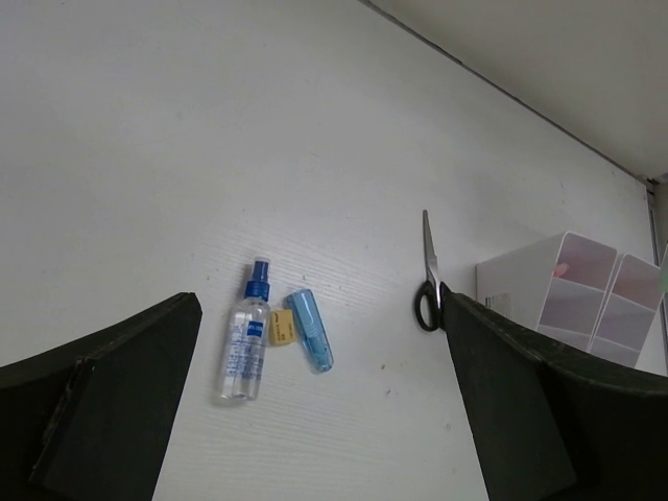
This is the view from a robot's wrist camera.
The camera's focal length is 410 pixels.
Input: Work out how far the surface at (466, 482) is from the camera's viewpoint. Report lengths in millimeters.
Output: 455 millimeters, roughly.
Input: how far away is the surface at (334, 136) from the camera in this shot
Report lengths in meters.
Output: 0.494 meters, roughly.
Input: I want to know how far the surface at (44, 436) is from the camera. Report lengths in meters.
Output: Depth: 0.072 meters.
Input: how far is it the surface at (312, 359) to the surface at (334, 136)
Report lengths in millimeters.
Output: Looks like 264 millimeters.
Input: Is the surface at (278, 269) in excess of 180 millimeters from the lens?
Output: Yes
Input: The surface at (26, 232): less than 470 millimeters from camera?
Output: Yes
